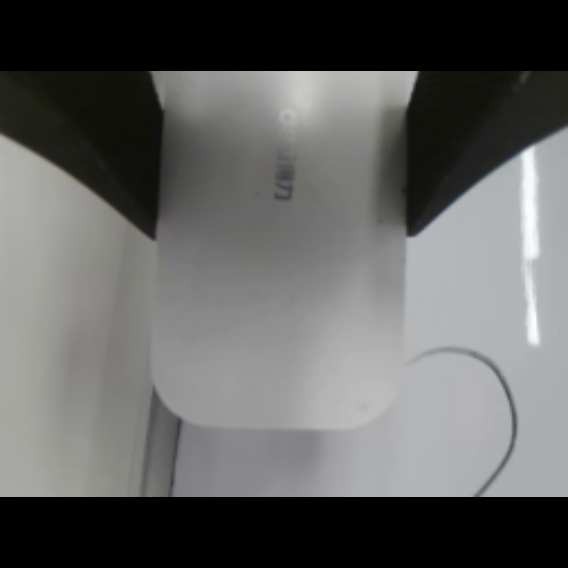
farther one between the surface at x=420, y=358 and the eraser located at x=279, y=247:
The surface at x=420, y=358
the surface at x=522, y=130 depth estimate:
7cm
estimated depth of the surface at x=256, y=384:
10cm
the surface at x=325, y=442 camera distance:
20cm
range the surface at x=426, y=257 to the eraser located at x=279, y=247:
14cm
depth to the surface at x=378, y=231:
10cm
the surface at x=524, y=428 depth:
21cm
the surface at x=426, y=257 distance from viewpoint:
22cm
